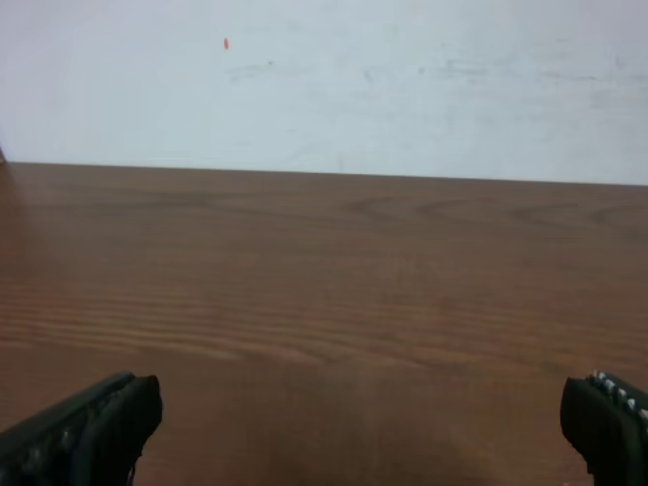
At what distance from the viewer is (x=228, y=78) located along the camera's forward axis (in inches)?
22.59

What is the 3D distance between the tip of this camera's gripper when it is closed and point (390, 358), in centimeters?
23.5

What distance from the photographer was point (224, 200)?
0.55 meters

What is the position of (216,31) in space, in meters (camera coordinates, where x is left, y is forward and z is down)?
(0.130, 0.547, -0.258)

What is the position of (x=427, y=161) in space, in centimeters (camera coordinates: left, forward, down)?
(-14.2, 59.1, -11.2)

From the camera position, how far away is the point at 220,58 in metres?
0.56

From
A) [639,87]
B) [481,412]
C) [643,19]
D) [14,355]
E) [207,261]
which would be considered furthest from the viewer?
[639,87]

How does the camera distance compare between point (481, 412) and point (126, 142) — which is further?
point (126, 142)

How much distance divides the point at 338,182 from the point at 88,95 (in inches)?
13.89

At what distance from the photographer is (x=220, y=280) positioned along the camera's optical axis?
0.41 m

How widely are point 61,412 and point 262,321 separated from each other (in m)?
0.28

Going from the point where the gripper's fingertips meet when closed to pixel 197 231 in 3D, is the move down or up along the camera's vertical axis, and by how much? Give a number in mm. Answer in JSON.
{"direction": "up", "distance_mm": 46}

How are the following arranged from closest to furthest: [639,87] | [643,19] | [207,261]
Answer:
[207,261], [643,19], [639,87]

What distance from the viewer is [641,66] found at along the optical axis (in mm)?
493

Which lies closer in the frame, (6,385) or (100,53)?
(6,385)

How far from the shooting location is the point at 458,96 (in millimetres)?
542

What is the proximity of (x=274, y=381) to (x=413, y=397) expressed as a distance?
0.10 meters

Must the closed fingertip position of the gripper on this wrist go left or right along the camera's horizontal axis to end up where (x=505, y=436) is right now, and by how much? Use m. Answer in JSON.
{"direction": "right", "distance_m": 0.104}

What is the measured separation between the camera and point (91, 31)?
1.869 feet

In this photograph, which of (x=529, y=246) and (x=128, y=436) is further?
(x=529, y=246)

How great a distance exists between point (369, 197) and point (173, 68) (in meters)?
0.30

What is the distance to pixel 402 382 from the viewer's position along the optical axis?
301mm

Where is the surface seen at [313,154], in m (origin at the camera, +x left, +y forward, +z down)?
(0.013, 0.609, -0.122)

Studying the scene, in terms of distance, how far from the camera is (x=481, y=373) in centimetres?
30.3

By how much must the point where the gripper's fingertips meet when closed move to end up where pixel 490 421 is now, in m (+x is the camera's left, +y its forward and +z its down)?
(-0.098, 0.175, 0.081)

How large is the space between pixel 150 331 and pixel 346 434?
179mm

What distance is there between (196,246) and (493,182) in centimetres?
38.9
